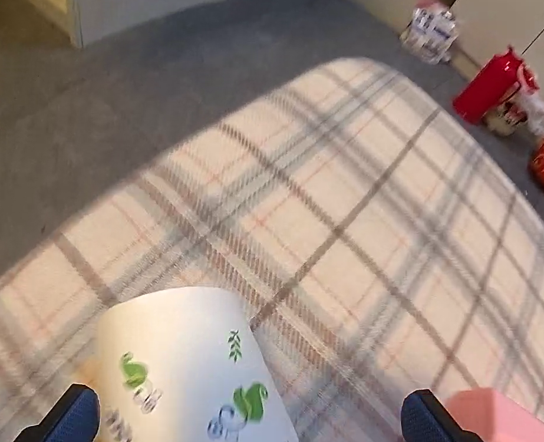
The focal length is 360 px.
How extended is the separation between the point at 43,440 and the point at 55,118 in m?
0.920

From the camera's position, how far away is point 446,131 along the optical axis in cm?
26.0

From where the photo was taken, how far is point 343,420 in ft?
0.467

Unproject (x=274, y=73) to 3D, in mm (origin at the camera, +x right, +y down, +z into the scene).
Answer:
(11, -449, 1039)

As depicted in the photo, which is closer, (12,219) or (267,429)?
(267,429)

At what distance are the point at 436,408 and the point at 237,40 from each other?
47.21 inches

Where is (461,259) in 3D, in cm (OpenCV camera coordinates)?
(11.8, 2.0, 20.4)

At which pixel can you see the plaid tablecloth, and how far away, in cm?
[341,219], 19.0 cm

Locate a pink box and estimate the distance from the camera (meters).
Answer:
[518,434], 0.106 meters

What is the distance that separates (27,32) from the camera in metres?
0.918

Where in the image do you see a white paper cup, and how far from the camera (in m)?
[203, 434], 0.076 m

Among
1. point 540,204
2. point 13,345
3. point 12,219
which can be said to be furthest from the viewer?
point 540,204

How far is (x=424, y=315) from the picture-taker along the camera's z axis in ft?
0.585

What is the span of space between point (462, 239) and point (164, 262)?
179 mm

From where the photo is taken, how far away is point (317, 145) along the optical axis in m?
0.210

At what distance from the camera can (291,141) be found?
206 millimetres

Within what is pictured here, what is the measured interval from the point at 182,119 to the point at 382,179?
746 mm

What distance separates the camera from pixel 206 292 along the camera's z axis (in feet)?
0.345

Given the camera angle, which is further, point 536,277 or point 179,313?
point 536,277

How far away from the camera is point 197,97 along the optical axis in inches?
35.89
